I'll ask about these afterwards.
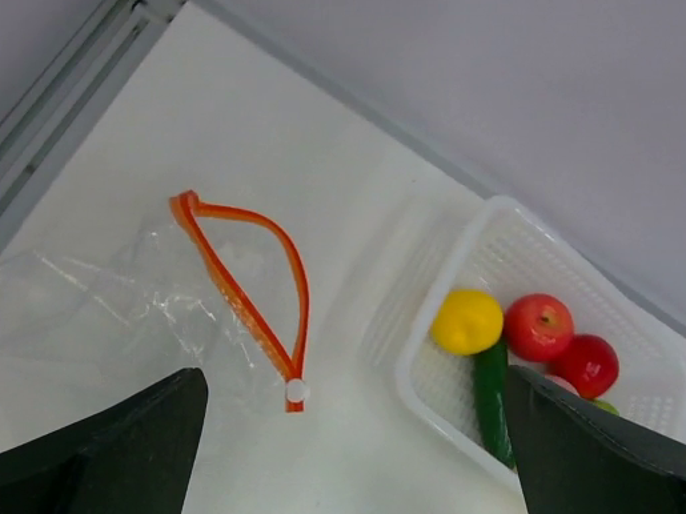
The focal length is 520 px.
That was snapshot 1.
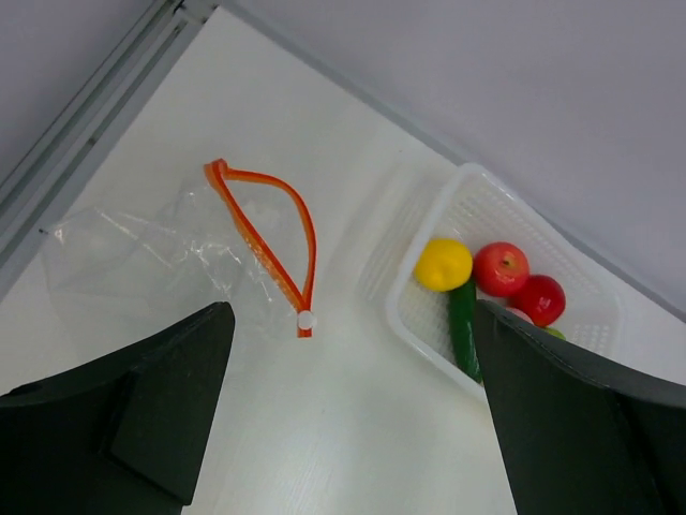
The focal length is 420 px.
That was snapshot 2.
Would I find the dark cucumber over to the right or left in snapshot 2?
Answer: Right
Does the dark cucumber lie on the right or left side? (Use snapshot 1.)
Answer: Right
